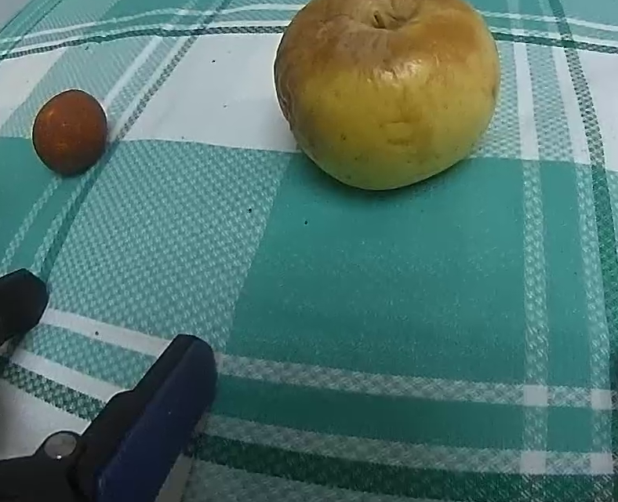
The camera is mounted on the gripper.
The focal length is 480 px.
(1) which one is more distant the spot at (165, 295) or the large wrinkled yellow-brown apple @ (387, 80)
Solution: spot at (165, 295)
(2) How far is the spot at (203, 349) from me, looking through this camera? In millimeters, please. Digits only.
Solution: 110
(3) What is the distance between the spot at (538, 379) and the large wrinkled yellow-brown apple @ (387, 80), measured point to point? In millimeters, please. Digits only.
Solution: 77
